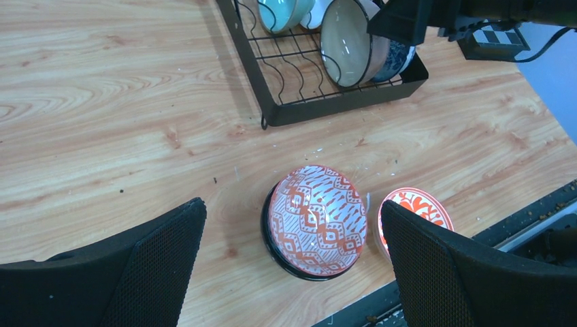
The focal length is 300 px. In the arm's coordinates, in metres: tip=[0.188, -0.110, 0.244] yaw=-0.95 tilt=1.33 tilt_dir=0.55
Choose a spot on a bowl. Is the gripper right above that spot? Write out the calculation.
Bowl: at (353, 50)
Spot straight below the gripper: (243, 263)
Error right in the image ≈ 0.134 m
Error up in the image ≈ 0.315 m
Image right, in the arm's axes = (cos(yaw), sin(yaw)) = (cos(-0.95), sin(-0.95)) = (0.582, -0.813)
Image up, in the arm's axes = (-sin(yaw), cos(yaw)) = (0.813, 0.582)
Move = error right * image right + error up * image up = 0.134 * (0.582, -0.813) + 0.315 * (0.813, 0.582) = (0.334, 0.074) m
New position = tip + move = (0.188, -0.110) + (0.334, 0.074) = (0.522, -0.036) m
Distance to move = sqrt(0.334^2 + 0.074^2) = 0.342 m
Lined up (within 0.02 m)? 0.342 >= 0.02, so no
